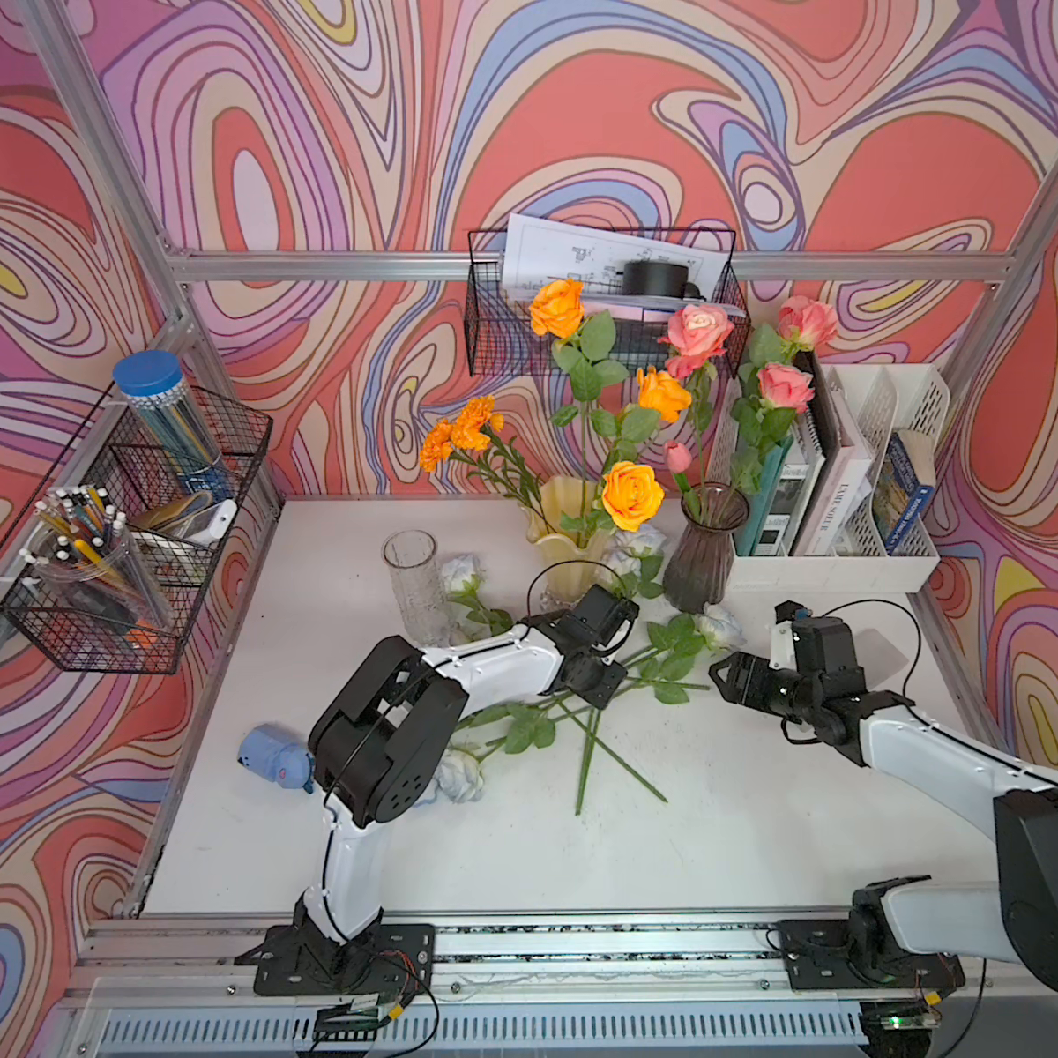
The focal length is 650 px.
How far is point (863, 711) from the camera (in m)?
0.646
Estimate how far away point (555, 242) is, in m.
0.859
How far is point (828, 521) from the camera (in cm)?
100.0
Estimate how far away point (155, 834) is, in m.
0.891
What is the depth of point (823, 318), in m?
0.830
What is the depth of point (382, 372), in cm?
106.9
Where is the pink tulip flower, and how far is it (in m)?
(679, 458), 0.852 m
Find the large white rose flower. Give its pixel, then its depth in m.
(670, 644), 1.003 m
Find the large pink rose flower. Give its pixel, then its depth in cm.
(696, 335), 75.9 cm
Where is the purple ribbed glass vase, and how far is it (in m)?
(701, 565), 0.973 m
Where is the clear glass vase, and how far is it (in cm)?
(413, 566), 88.3 cm
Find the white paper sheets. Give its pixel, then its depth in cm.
(534, 250), 86.7 cm
